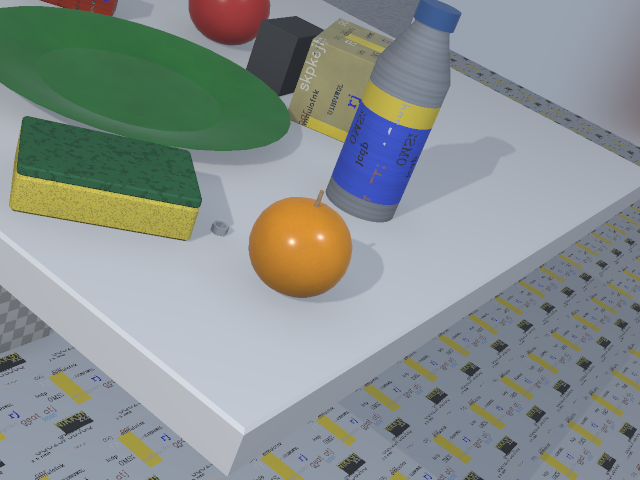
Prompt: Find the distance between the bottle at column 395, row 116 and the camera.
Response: 601 mm.

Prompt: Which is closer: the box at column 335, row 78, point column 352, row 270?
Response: Point column 352, row 270.

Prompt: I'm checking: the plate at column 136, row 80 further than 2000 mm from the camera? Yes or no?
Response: No.

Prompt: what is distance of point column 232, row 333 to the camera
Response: 458 mm.

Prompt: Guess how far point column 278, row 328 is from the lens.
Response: 477 mm.

